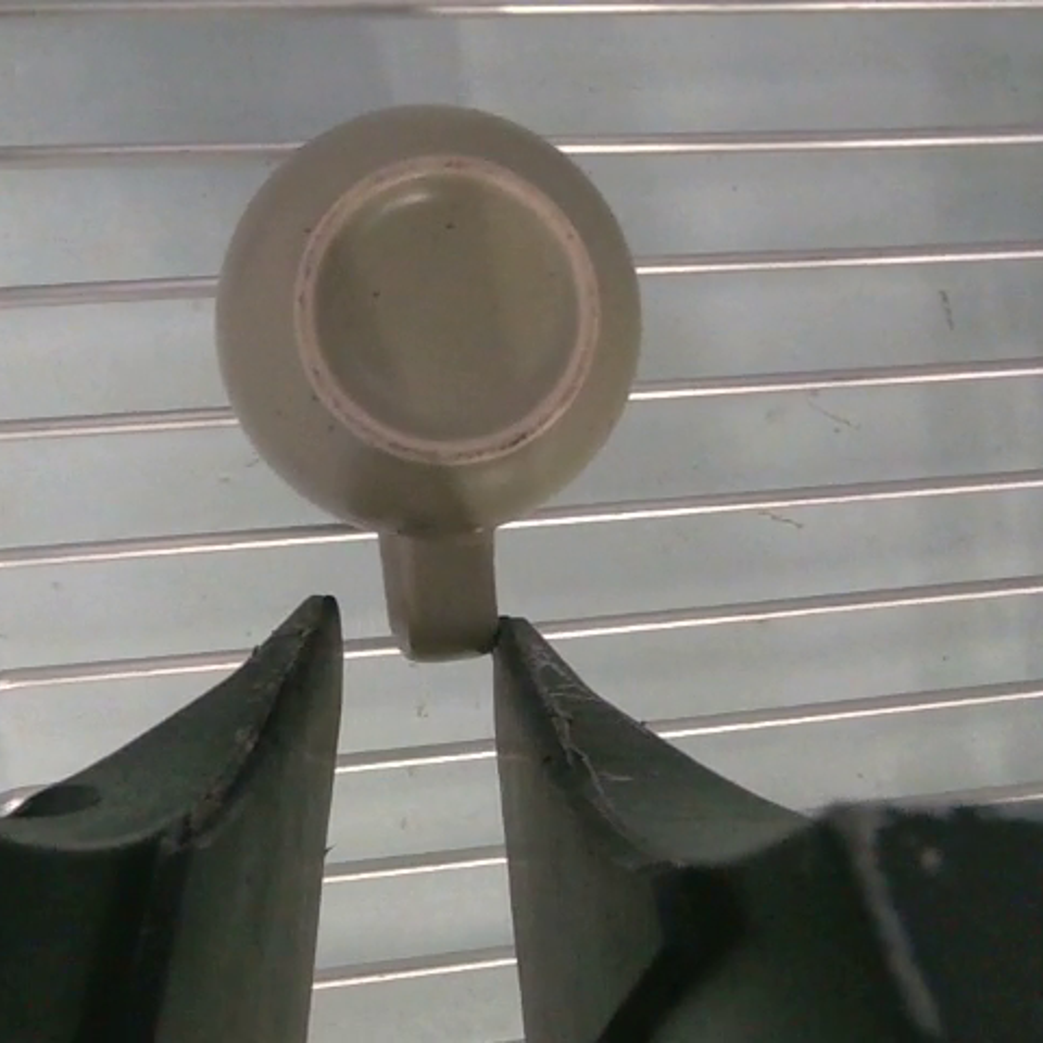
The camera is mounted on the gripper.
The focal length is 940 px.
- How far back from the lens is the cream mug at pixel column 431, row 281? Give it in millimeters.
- ~117 millimeters
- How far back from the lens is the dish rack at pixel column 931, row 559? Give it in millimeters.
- ~245 millimeters
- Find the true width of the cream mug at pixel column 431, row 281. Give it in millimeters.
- ~55 millimeters
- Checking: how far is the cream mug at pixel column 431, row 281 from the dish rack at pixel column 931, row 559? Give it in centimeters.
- ~19.0 centimeters
